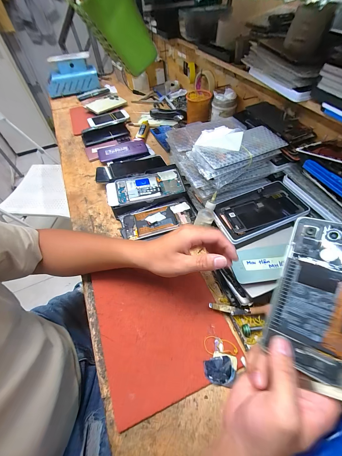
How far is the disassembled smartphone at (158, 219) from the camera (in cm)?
43.9
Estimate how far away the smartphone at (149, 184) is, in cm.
47.1
